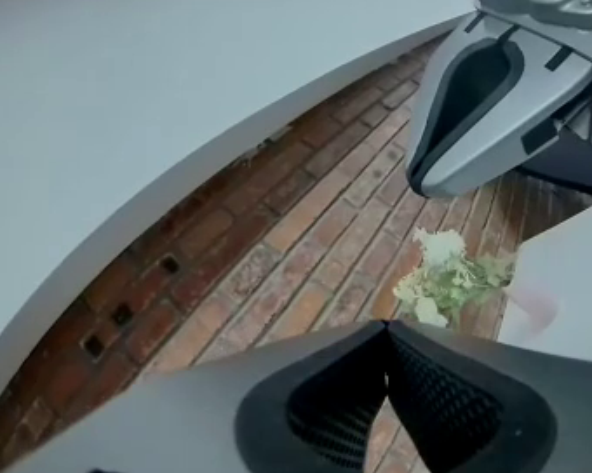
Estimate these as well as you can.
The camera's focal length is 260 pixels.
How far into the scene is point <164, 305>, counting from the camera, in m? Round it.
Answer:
0.46 m
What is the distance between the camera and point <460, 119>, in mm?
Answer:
118 mm
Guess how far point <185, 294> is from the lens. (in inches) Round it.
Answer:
18 in
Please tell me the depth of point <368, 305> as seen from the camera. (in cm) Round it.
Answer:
49 cm
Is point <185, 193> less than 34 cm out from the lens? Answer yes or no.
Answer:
No
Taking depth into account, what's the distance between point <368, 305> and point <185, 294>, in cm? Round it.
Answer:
33 cm
